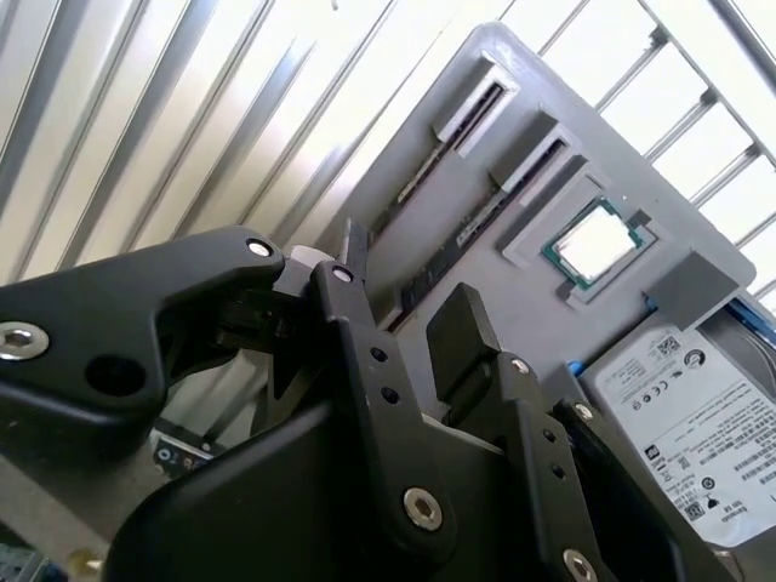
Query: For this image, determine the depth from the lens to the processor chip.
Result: 231 mm
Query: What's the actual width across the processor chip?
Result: 36 mm
